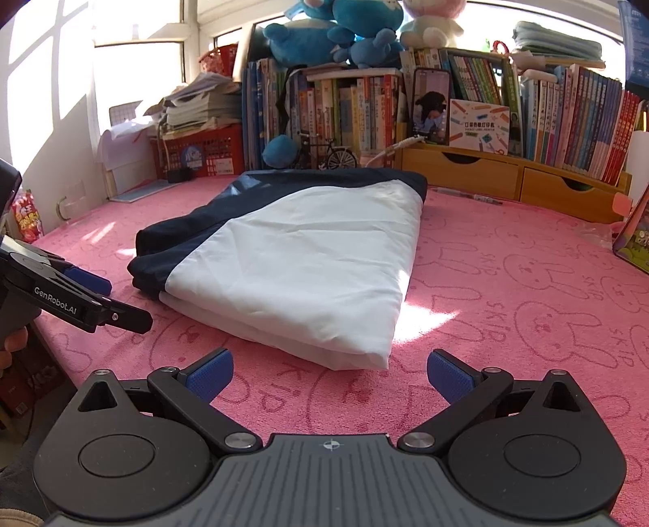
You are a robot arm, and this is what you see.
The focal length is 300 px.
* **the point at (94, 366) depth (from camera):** 18.1 cm.
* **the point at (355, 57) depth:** 51.8 cm.
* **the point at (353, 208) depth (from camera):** 29.9 cm.
